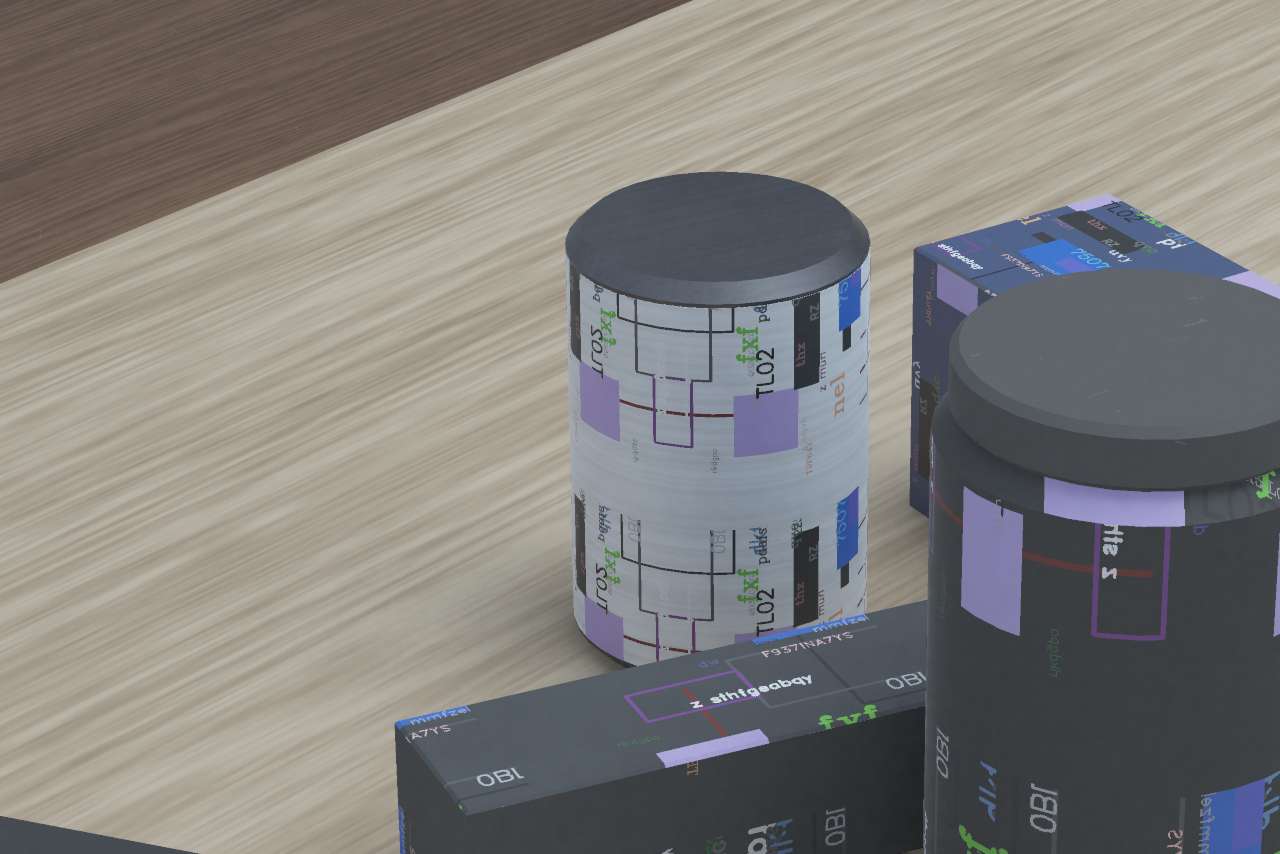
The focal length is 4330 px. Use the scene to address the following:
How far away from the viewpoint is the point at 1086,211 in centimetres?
113.8

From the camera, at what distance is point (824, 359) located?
103.6cm

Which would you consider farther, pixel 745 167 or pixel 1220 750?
pixel 745 167

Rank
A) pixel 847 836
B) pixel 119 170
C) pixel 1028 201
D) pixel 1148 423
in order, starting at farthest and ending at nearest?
pixel 119 170
pixel 1028 201
pixel 847 836
pixel 1148 423

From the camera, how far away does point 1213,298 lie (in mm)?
929

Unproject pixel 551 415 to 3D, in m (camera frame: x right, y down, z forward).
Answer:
(-0.025, -0.003, 1.206)

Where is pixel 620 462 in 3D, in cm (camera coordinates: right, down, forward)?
(-0.5, 0.9, 104.7)

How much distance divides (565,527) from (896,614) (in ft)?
0.492

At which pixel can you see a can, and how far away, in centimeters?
(716,413), 103.1 centimeters

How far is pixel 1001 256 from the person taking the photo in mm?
1113

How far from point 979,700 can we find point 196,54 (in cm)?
223.0

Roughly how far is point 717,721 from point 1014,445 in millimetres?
124

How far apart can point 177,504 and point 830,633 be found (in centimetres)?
22.6

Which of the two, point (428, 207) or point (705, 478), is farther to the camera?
point (428, 207)

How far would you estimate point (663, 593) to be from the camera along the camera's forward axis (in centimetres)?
105.6

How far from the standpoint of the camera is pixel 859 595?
1.081 meters

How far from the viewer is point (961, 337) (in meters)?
0.913

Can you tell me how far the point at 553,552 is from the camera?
113.4 centimetres
